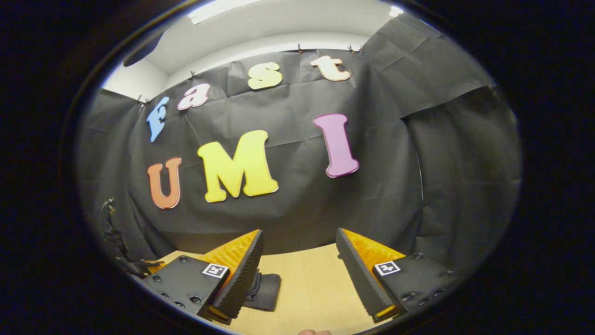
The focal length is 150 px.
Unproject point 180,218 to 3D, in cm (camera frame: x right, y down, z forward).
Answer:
(-59.4, 26.7, 53.9)

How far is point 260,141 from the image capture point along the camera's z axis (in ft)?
1.98

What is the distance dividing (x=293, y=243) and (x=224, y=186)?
0.42 metres

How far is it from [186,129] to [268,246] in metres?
0.78

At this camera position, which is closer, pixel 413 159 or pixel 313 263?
pixel 313 263

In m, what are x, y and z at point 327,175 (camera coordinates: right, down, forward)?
(0.121, 0.017, 0.602)

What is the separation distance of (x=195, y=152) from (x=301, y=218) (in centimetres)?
59.8

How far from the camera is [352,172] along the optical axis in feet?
2.04

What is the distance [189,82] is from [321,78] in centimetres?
85.0

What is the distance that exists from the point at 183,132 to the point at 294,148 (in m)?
0.60

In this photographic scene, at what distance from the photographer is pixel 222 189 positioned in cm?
57.7

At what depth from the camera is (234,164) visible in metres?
0.59

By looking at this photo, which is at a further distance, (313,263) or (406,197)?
(406,197)

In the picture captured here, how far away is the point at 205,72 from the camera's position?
24.66 inches

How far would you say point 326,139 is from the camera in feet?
2.01

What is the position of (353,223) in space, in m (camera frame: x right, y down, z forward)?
(0.264, 0.279, 0.638)

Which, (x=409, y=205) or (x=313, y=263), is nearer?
(x=313, y=263)

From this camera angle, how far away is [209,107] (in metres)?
0.61

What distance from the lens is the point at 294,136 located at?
612mm

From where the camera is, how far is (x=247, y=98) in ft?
2.08

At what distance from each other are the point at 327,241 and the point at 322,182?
32.7 cm
